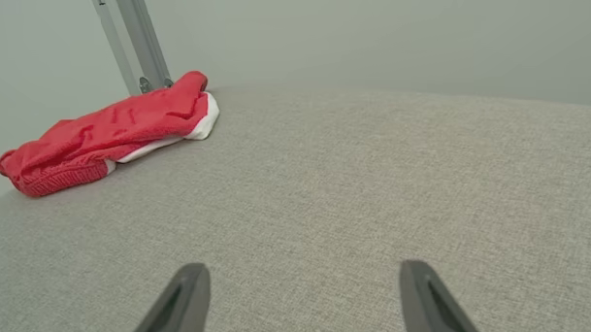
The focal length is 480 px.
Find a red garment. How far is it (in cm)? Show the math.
Location: (69, 158)
Edges: (8, 177), (213, 99)
Size in pixels = sqrt((213 - 8)**2 + (177 - 99)**2) = 219 px
True size ~ 22.1 cm
Distance = focal length * true size / size in pixels = 480 * 22.1 / 219 = 48.4 cm
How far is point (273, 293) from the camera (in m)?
0.275
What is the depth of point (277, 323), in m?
0.258
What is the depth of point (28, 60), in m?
0.811
